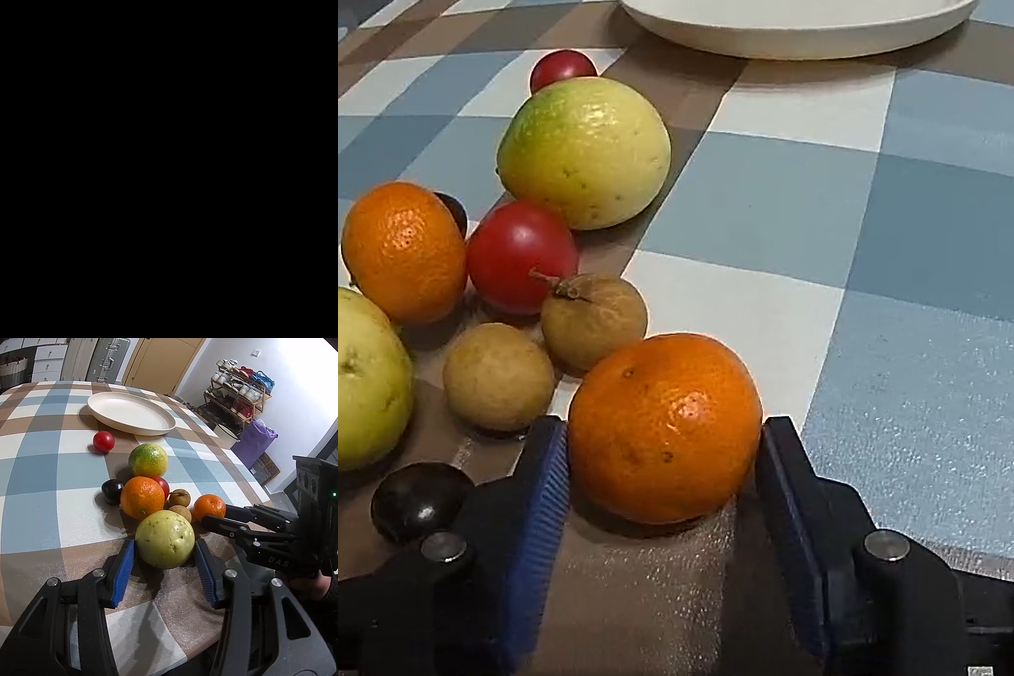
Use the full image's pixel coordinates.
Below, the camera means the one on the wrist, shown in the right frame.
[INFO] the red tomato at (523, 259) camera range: 16 cm
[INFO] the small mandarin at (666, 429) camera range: 11 cm
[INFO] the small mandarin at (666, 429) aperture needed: 4 cm
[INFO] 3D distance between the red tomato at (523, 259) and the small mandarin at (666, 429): 7 cm
